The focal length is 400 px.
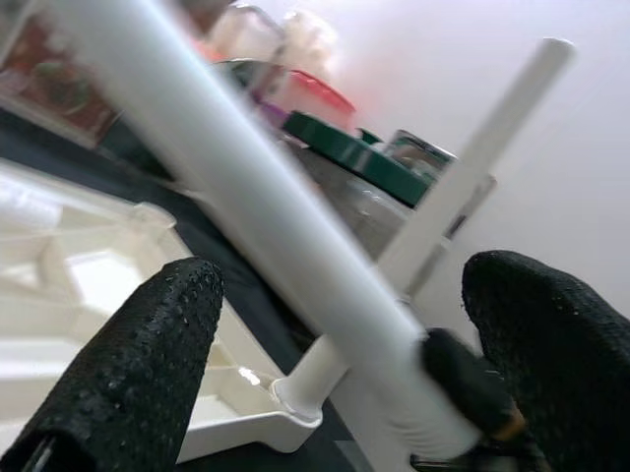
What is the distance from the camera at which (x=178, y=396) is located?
0.227 ft

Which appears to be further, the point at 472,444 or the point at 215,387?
the point at 215,387

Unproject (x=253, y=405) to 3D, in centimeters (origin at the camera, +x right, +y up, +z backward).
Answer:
(-5.8, -15.3, -35.8)

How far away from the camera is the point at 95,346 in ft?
0.21

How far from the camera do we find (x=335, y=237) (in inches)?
9.12

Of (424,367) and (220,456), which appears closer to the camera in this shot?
(424,367)

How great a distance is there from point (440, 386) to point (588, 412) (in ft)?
0.52

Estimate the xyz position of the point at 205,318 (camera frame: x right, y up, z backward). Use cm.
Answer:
(-2.4, -1.8, -8.6)

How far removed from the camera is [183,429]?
0.243ft

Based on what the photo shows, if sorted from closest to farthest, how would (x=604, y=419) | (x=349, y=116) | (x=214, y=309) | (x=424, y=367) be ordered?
1. (x=604, y=419)
2. (x=214, y=309)
3. (x=424, y=367)
4. (x=349, y=116)

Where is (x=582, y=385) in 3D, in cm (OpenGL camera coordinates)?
(4.4, -2.5, -6.6)

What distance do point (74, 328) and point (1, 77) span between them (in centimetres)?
61.9

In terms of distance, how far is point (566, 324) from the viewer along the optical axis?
0.235 ft

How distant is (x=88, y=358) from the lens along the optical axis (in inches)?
2.38

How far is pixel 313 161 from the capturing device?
0.76 meters

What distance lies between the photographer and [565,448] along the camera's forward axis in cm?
6.6

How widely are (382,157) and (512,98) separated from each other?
1.111 feet

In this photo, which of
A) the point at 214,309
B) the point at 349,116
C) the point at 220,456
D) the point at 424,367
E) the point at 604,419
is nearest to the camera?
the point at 604,419

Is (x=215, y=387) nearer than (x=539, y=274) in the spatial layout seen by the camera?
No

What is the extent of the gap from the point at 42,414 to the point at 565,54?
0.40 m

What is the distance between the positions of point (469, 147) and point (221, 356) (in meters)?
0.30

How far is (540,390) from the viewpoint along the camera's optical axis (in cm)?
7.2
